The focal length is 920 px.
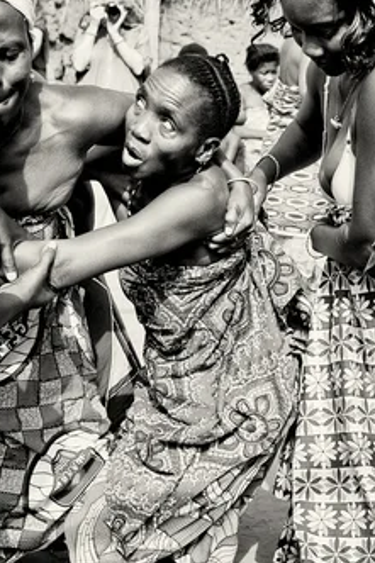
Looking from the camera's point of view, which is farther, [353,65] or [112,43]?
[112,43]

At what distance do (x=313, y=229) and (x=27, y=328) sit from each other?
32.4 inches

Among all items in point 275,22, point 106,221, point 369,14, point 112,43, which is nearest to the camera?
point 369,14

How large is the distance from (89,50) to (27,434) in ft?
21.4

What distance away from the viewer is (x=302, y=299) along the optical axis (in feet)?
8.72

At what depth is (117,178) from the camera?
2.81 m

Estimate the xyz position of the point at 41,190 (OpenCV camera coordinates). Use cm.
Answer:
(-40, -25, 256)

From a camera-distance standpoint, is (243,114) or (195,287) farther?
(243,114)

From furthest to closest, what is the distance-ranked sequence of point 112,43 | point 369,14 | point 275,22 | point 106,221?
point 112,43 → point 106,221 → point 275,22 → point 369,14

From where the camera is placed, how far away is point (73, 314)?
2611 millimetres

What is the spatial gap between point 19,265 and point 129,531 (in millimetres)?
802

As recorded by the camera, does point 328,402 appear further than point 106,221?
No

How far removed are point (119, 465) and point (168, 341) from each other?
1.20 ft

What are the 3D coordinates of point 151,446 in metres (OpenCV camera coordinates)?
(-0.10, 0.46, 2.51)

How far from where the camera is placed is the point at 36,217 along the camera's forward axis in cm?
256

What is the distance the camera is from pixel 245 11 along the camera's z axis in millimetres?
10476

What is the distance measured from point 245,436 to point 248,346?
0.25m

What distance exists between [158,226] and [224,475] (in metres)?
0.76

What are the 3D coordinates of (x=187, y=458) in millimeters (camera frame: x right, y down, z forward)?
(0, 488, 2507)

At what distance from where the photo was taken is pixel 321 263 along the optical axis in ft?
8.60

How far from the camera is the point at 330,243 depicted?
7.93 feet

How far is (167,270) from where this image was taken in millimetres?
2444

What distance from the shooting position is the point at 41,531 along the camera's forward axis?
8.21 feet
